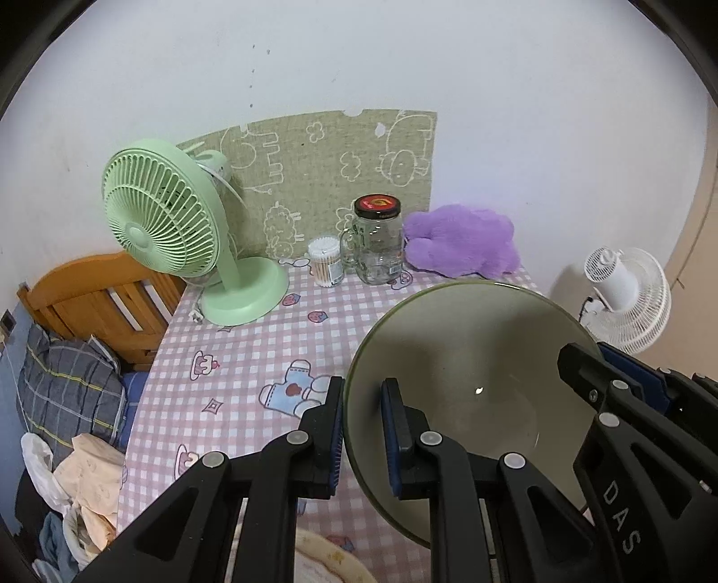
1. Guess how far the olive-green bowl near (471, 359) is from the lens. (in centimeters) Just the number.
14.2
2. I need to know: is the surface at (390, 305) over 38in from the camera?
nope
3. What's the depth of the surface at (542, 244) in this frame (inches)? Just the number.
21.9
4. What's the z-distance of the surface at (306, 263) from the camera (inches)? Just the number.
20.7
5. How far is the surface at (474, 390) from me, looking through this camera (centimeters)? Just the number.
14.6
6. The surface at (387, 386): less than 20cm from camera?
yep
